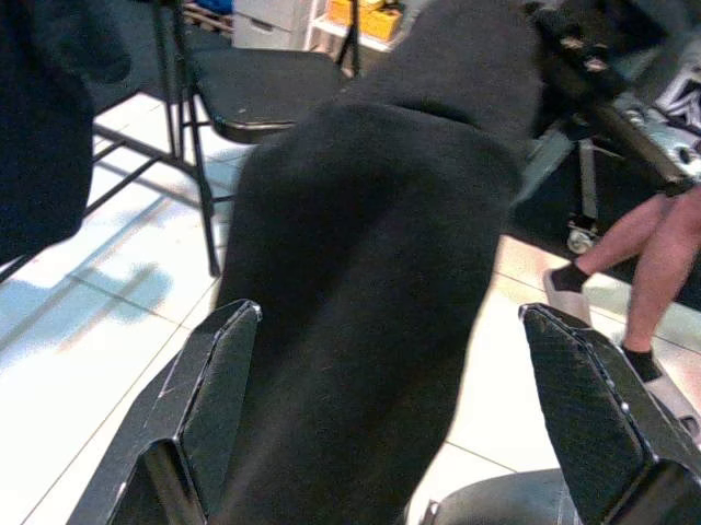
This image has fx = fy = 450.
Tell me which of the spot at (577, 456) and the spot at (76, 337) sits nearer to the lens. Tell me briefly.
The closer one is the spot at (577, 456).
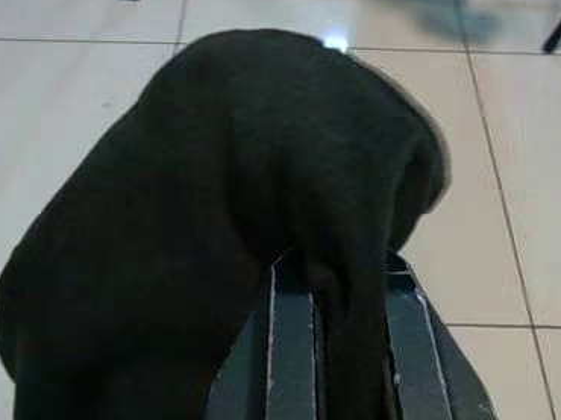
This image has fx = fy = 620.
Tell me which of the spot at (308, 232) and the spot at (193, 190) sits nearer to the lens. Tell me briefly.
The closer one is the spot at (308, 232).
